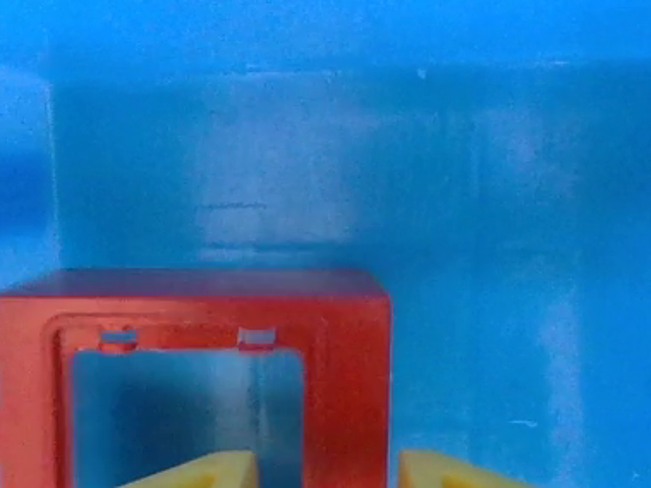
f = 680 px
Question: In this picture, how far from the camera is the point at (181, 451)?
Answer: 13.0 centimeters

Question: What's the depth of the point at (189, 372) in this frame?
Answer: 12.9 centimeters

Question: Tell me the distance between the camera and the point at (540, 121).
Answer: 11.8 centimeters

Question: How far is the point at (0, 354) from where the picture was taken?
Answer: 10.4 centimeters

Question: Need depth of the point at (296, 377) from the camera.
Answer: 12.8 centimeters

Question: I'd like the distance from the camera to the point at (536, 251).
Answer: 12.1 centimeters

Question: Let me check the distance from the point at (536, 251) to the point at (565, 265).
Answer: 0.6 centimeters

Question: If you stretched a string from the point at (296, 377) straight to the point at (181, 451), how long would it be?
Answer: 2.7 centimeters

